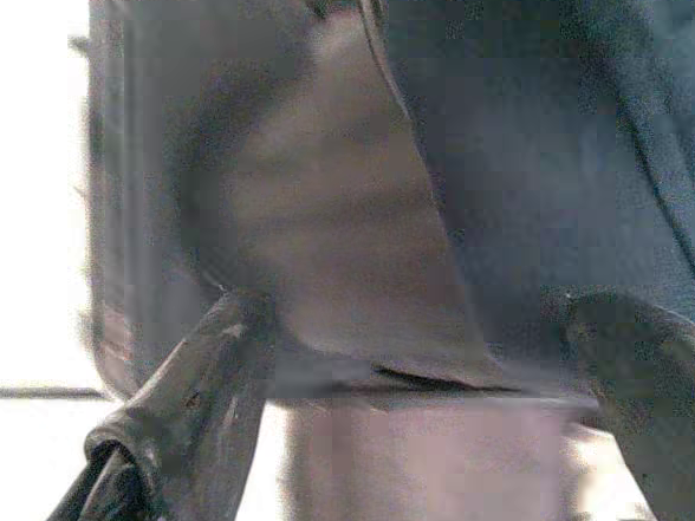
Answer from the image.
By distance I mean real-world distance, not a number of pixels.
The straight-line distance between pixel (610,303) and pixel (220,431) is 3.0 in.
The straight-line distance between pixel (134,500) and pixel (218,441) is 0.5 in.
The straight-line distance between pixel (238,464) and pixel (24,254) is 28.9 in.
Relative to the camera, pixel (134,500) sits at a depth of 2.3 in.
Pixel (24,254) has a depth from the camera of 26.0 in.
